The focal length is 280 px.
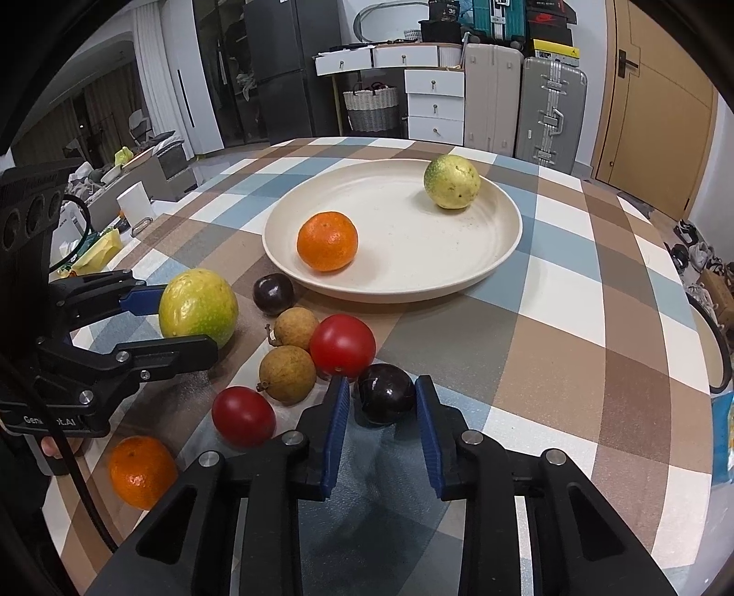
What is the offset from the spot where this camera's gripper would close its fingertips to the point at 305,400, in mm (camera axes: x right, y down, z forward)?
(-39, 5, 6)

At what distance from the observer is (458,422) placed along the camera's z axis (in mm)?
90

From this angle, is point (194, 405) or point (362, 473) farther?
point (194, 405)

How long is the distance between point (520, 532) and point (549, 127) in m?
1.615

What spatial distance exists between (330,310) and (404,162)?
188mm

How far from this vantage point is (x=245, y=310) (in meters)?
0.179

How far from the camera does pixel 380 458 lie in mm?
115

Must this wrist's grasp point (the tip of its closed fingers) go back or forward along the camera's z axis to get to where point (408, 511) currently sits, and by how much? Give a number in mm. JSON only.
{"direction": "back", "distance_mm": 31}

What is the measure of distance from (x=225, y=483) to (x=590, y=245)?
298mm

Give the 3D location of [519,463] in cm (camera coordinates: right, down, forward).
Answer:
(4.2, 4.4, 6.9)

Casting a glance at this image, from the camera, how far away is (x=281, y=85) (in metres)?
1.426

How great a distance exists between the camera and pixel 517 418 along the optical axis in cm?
12.0

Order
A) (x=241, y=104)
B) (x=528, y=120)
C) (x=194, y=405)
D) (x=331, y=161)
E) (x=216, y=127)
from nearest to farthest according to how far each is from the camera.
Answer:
(x=194, y=405) → (x=331, y=161) → (x=528, y=120) → (x=241, y=104) → (x=216, y=127)

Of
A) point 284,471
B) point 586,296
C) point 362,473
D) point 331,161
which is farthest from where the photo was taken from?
point 331,161

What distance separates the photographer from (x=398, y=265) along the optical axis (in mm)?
189

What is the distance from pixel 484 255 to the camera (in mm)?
187

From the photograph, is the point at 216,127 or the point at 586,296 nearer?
the point at 586,296

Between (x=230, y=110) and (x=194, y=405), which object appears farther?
(x=230, y=110)

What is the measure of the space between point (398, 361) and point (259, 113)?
261.4 cm

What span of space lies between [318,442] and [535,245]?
0.704ft

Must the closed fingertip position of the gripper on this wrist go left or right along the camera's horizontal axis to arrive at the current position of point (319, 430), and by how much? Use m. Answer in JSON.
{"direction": "left", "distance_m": 0.021}

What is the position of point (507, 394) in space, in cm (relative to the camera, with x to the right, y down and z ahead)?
(6.4, 3.9, 12.8)

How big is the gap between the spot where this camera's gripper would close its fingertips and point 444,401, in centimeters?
3.0

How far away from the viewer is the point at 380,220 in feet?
0.746

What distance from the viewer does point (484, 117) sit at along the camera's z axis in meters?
1.169

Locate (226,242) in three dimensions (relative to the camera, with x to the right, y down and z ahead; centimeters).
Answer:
(-15.2, -7.4, 24.1)

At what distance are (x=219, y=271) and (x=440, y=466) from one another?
0.226 meters
